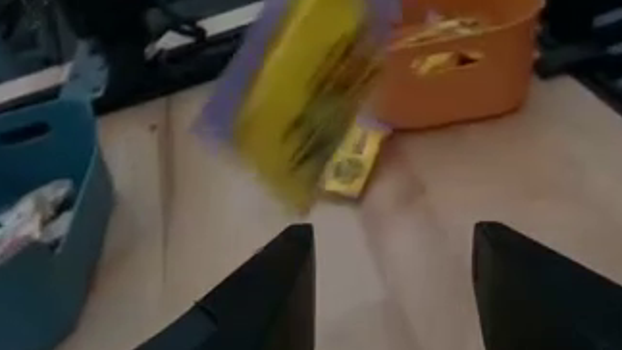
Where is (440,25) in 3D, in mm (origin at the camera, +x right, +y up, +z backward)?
(112, 130, -532)

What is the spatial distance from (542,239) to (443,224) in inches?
2.36

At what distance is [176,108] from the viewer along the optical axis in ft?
2.00

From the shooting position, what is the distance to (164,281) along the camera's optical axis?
0.42 meters

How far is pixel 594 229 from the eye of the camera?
354 millimetres

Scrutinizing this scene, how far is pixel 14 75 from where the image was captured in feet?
9.24

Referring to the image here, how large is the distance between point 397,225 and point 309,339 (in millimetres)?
311

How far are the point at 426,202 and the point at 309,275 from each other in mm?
328

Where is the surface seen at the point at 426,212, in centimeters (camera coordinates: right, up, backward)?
(7.5, -2.4, -40.3)

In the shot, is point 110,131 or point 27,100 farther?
point 27,100

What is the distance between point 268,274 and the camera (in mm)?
84

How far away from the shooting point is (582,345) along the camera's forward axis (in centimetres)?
6.8

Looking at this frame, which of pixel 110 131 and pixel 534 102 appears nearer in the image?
pixel 534 102

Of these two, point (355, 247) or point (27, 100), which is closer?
point (355, 247)

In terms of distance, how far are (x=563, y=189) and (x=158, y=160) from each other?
0.33 meters

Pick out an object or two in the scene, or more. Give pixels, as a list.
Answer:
- yellow candy packet [303, 83]

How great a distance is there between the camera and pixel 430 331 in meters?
0.33

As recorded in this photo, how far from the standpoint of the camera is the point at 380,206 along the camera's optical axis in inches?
16.46
